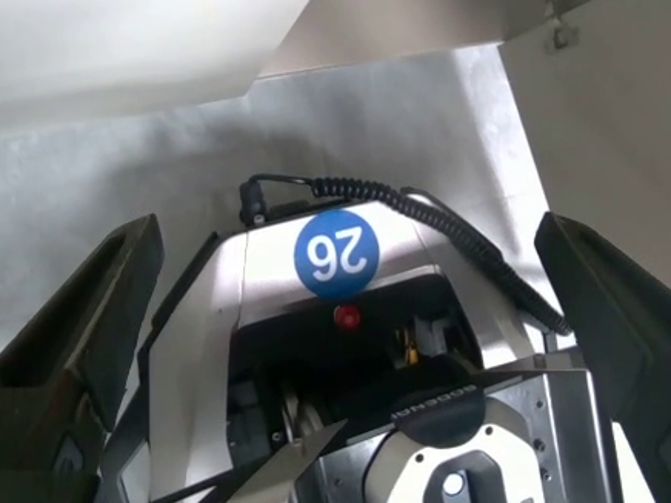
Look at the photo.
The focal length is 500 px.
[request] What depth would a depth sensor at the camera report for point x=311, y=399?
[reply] About 0.498 meters.
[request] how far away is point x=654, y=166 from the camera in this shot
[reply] About 0.575 meters.
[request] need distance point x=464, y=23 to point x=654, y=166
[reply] About 0.276 meters.
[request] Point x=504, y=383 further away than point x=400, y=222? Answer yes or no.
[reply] No.
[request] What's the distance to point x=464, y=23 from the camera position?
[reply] About 0.609 meters.
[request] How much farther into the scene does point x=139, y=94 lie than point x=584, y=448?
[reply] About 0.117 meters.
